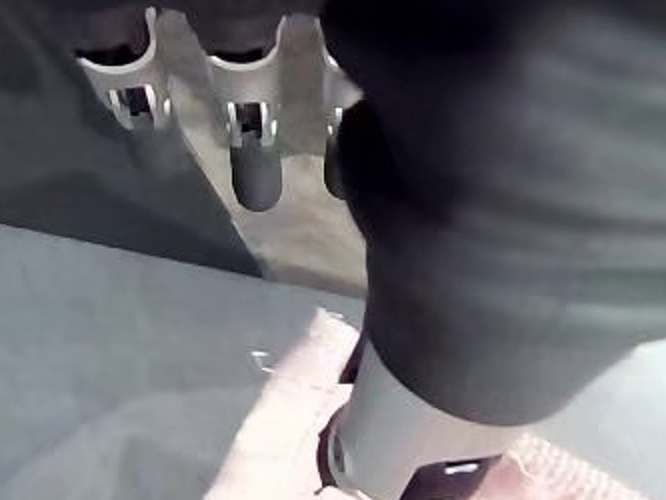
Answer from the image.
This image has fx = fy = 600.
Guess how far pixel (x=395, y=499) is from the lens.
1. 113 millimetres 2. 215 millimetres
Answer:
1. 113 millimetres
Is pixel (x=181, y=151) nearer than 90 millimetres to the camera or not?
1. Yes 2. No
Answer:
2. No
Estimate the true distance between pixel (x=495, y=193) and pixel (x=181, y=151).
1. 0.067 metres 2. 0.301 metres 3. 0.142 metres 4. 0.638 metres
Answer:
3. 0.142 metres
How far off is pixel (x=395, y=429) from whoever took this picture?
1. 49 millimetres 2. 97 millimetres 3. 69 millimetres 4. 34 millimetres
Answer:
2. 97 millimetres
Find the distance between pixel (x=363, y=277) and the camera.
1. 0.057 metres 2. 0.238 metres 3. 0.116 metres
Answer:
2. 0.238 metres
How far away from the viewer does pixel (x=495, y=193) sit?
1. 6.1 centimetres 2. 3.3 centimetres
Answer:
1. 6.1 centimetres
